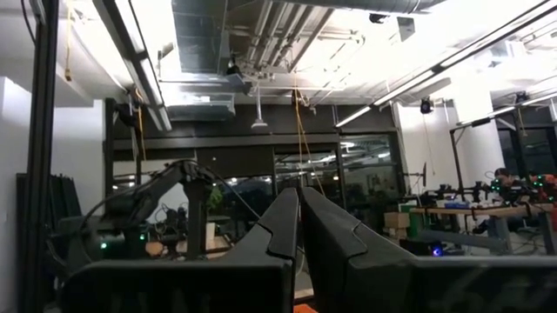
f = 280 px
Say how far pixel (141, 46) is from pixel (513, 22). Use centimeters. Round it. The segment joining pixel (141, 46) and pixel (513, 22) has a length of 305 centimeters.
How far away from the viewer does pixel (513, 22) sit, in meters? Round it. Pixel (513, 22) is at a depth of 2.34 meters.
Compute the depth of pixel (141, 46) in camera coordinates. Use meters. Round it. The depth of pixel (141, 46) is 2.16 meters.
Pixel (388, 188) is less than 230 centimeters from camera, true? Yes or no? no
